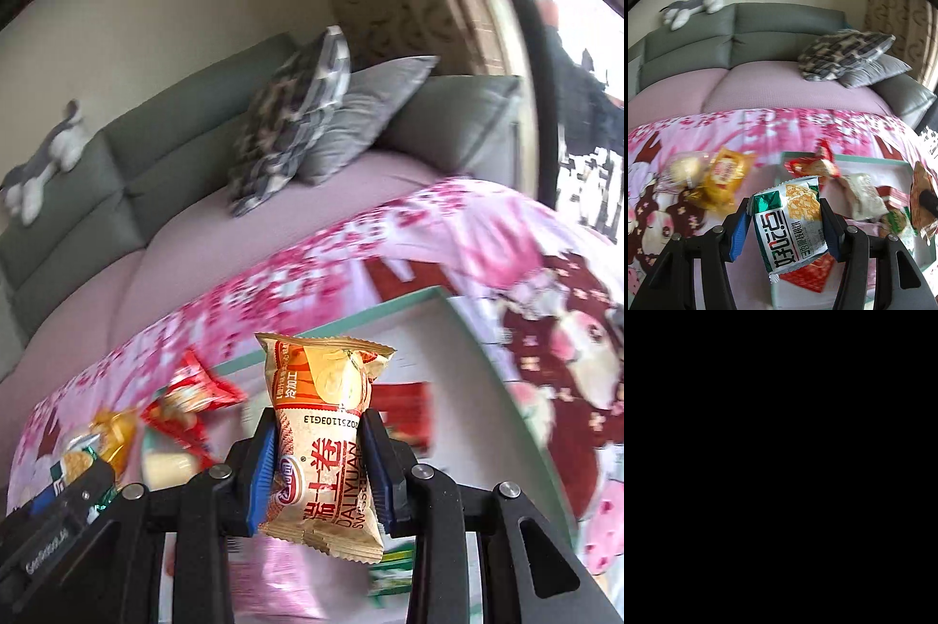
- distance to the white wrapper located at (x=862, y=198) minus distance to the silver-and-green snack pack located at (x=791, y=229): 9.2 centimetres
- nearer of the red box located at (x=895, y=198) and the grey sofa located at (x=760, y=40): The red box
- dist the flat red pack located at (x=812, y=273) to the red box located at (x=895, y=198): 17.6 centimetres
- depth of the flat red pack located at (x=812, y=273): 13.2 centimetres
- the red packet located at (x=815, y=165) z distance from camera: 18.5 centimetres
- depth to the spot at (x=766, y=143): 27.9 centimetres
